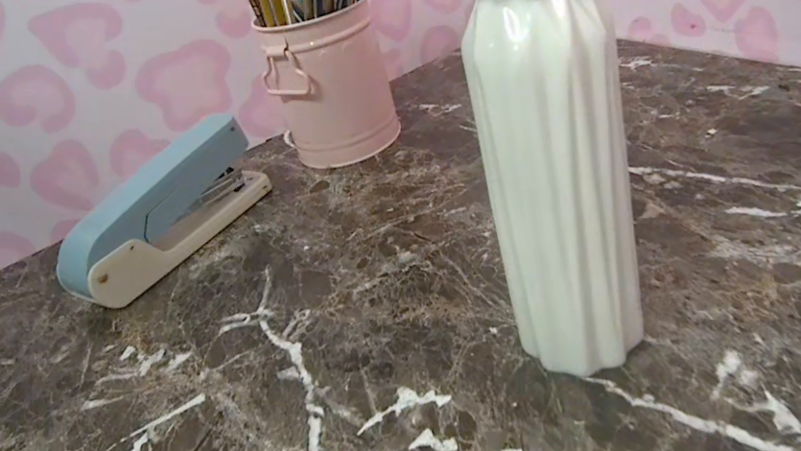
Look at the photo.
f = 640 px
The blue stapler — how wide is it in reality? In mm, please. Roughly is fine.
Around 62 mm.
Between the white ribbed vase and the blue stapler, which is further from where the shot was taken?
The blue stapler.
